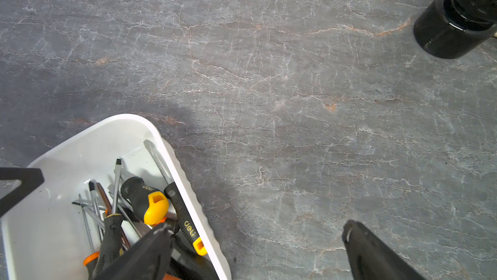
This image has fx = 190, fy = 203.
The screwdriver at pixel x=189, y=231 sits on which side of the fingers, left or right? left
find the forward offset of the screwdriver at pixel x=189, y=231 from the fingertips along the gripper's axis about 73 mm
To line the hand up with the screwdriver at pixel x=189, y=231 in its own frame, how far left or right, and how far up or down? left: 74 mm, then down: 97 mm
